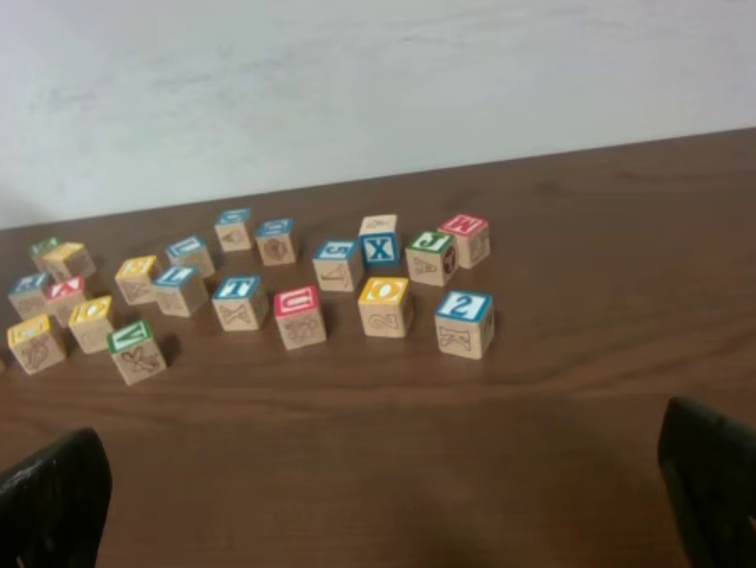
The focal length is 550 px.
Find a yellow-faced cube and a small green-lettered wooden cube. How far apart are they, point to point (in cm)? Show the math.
Yellow-faced cube: at (37, 347), depth ≈ 41.2 cm
Small green-lettered wooden cube: at (133, 348), depth ≈ 37.7 cm
Difference across the image ≈ 8.9 cm
Depth difference = 41.2 - 37.7 = 3.5 cm
Distance = sqrt(difference across the image^2 + depth difference^2) = sqrt(8.9^2 + 3.5^2) = 9.6 cm
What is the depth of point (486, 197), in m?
0.53
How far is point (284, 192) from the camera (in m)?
0.64
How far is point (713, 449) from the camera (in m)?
0.08
